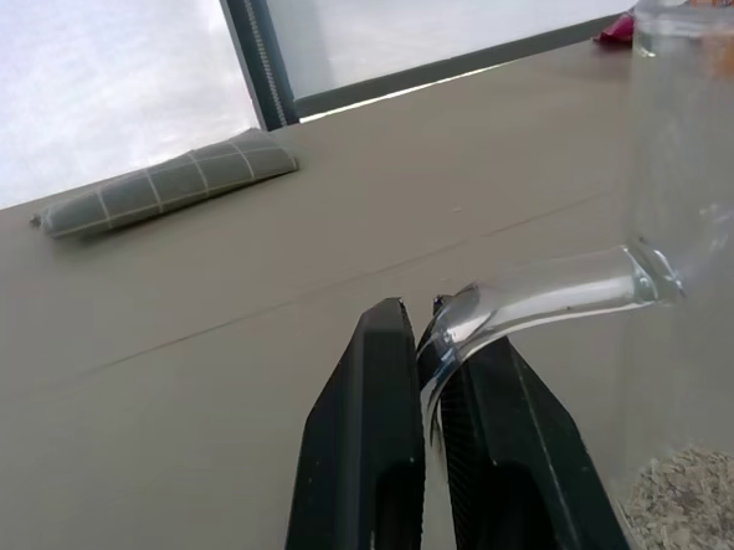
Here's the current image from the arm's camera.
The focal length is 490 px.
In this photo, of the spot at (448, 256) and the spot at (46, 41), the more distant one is the spot at (46, 41).
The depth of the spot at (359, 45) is 738 mm.
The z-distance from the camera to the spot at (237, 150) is 416 mm.
